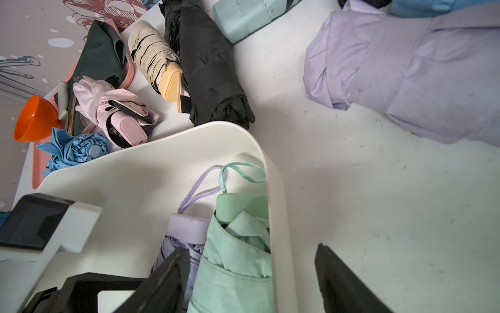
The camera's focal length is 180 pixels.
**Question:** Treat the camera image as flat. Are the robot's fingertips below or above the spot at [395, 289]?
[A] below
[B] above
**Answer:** B

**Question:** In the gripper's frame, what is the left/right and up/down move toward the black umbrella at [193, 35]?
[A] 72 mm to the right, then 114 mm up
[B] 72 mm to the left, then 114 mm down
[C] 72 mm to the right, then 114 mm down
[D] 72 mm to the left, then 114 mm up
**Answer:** D

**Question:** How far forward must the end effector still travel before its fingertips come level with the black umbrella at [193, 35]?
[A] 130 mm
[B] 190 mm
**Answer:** B

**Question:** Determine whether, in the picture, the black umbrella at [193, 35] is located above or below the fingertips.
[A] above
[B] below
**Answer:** A

